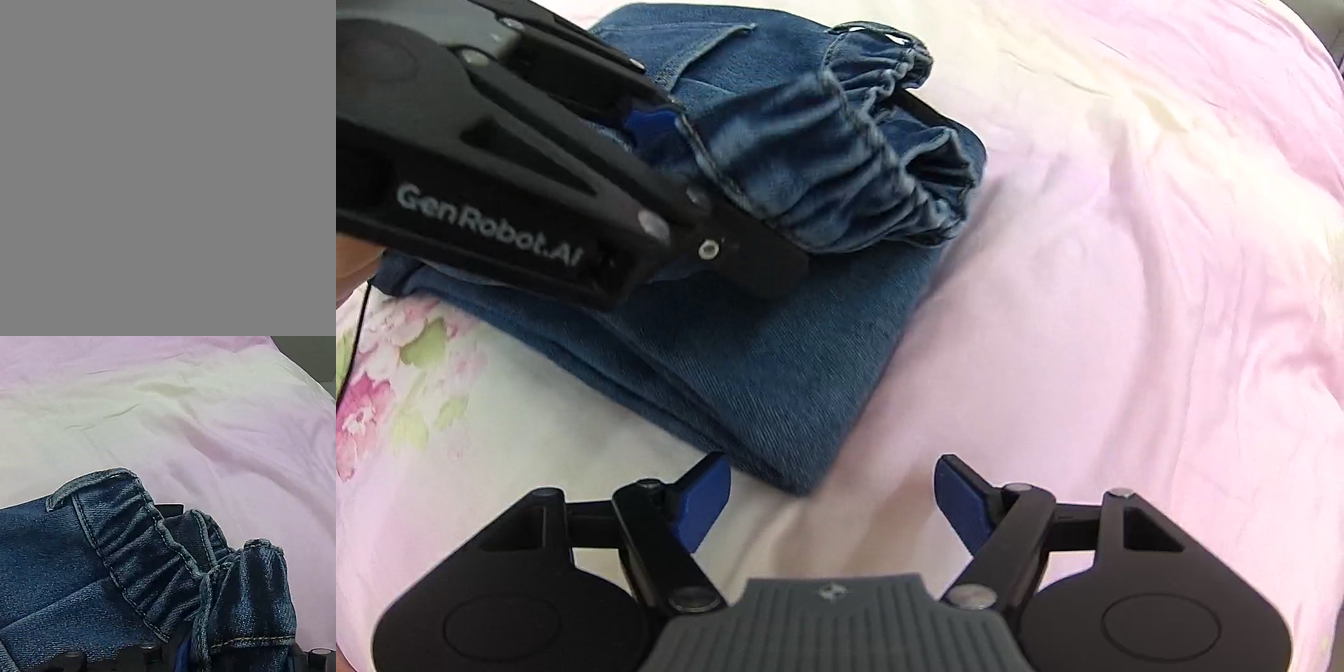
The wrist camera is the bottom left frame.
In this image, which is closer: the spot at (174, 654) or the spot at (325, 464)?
spot at (174, 654)
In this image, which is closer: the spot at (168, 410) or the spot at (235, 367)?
spot at (168, 410)
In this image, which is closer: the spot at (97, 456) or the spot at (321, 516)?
spot at (321, 516)
